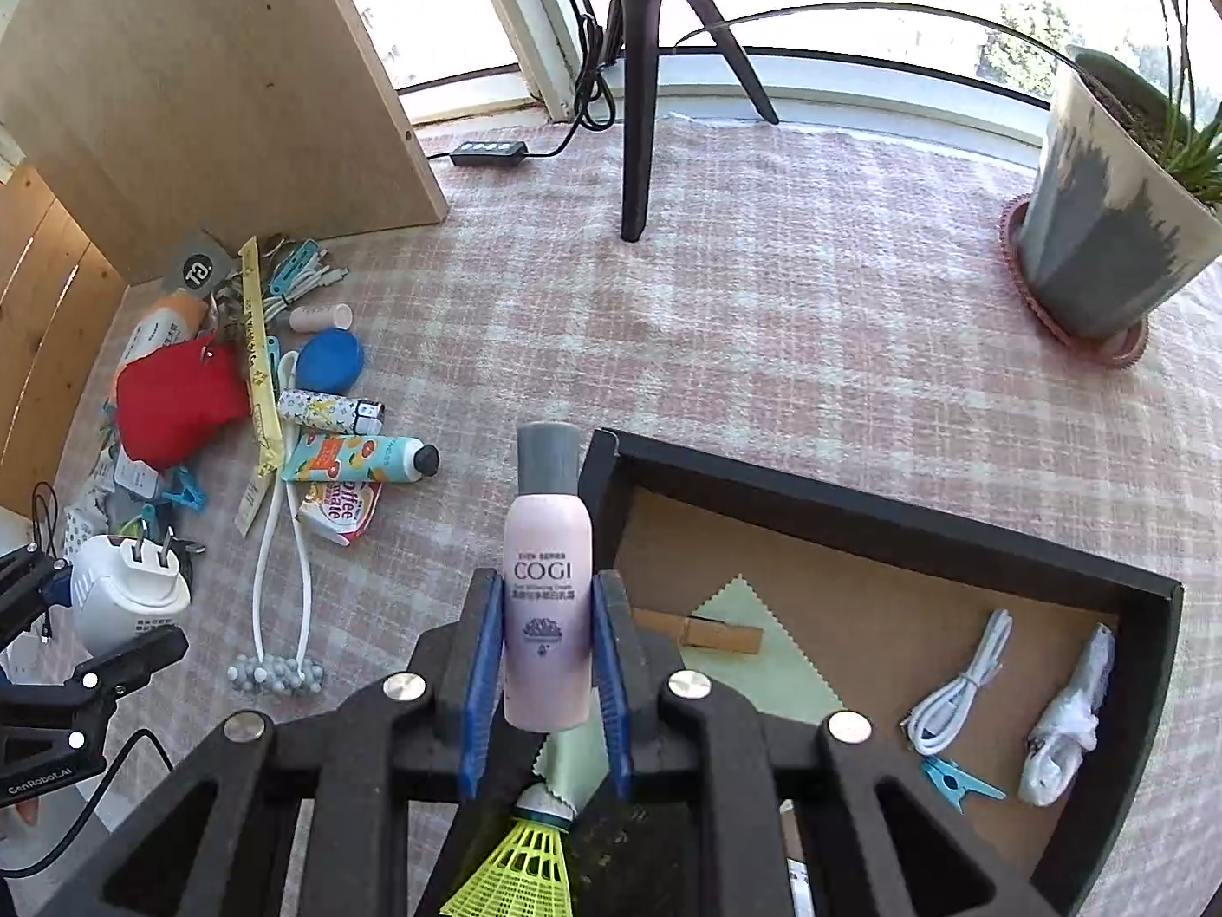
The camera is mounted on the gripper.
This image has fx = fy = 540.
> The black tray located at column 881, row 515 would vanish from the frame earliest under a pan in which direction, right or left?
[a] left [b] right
[a]
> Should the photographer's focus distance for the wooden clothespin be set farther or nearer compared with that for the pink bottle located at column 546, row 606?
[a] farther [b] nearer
[a]
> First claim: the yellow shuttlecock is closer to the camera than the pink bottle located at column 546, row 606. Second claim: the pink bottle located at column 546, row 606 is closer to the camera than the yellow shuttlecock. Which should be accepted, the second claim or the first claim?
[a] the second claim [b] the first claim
[a]
